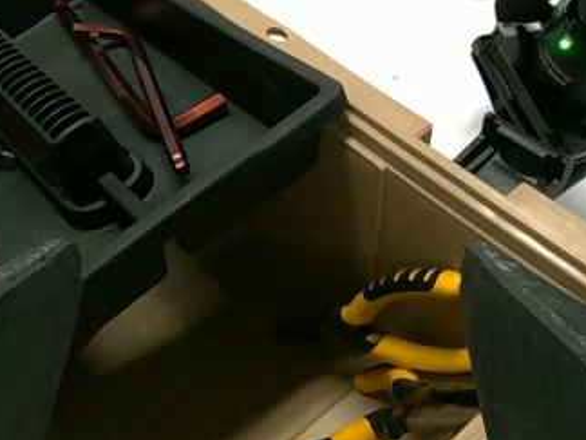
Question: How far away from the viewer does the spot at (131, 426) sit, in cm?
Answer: 41.8 centimeters.

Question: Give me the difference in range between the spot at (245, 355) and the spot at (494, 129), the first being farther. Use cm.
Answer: 8.2 centimeters.

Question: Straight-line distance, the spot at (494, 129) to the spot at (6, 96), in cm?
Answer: 24.9 centimeters.

